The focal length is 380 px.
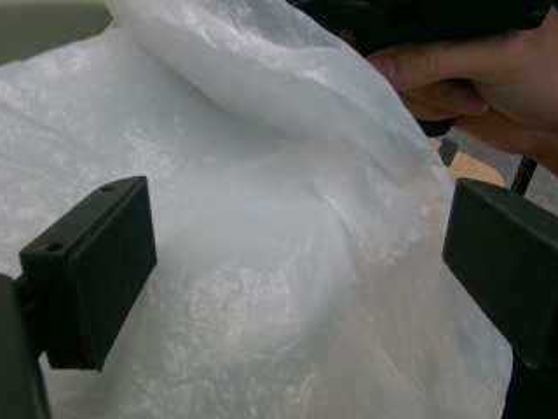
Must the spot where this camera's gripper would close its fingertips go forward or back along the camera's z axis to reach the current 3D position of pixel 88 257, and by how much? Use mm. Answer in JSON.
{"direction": "back", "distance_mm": 37}

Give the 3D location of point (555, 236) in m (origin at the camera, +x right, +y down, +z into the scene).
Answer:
(0.053, 0.005, 0.073)

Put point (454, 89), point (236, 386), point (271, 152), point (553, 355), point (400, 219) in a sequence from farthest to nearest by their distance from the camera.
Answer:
1. point (454, 89)
2. point (271, 152)
3. point (400, 219)
4. point (236, 386)
5. point (553, 355)

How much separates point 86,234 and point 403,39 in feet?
0.430

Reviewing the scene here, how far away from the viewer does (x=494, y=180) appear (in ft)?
1.483

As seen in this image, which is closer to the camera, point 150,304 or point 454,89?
point 150,304

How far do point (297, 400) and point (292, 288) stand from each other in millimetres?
31

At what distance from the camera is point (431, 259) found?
12.8 centimetres

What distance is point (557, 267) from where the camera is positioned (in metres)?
0.069

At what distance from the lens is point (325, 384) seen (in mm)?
103

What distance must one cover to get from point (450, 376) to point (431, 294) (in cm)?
2.5

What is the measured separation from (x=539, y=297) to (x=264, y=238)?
0.079m

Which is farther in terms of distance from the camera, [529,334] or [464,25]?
[464,25]

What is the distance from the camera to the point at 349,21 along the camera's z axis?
0.467 ft

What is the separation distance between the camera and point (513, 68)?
15.2cm

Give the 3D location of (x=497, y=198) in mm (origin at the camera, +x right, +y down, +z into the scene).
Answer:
(52, -3, 90)

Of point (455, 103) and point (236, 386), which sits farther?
point (455, 103)

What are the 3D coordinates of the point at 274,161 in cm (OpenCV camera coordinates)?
(-0.2, -1.9, 15.0)

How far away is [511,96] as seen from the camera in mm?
165

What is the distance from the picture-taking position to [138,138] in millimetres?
136

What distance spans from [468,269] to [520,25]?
103mm

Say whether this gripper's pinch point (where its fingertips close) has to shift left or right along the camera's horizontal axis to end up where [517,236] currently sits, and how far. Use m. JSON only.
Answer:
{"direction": "right", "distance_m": 0.046}

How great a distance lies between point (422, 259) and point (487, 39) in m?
0.091

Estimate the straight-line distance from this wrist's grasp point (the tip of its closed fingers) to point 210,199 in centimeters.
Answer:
4.5

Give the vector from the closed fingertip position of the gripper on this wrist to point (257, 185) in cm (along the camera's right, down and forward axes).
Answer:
(-1.3, -0.4, 3.8)

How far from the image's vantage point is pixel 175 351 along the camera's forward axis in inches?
3.80

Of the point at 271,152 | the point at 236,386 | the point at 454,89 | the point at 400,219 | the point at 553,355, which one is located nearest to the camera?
the point at 553,355
